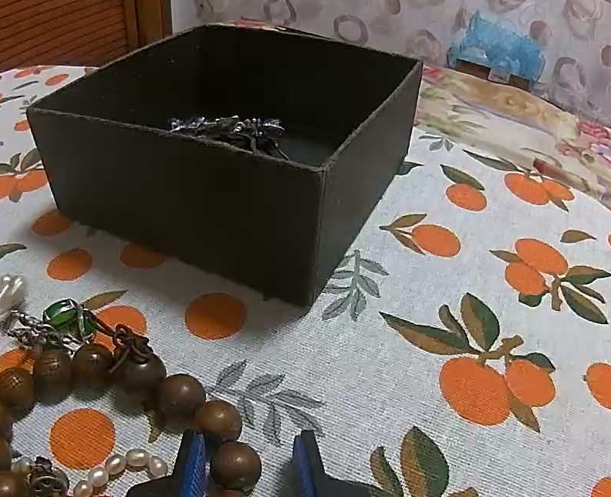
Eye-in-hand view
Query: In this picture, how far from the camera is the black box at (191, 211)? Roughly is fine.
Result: 158 millimetres.
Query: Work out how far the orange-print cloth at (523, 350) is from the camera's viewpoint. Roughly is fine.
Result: 158 millimetres.
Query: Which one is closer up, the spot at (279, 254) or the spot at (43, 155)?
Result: The spot at (279, 254).
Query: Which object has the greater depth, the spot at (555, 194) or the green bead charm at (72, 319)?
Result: The spot at (555, 194).
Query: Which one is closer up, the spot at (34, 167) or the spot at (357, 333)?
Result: The spot at (357, 333).
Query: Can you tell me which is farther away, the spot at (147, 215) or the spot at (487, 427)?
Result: The spot at (147, 215).
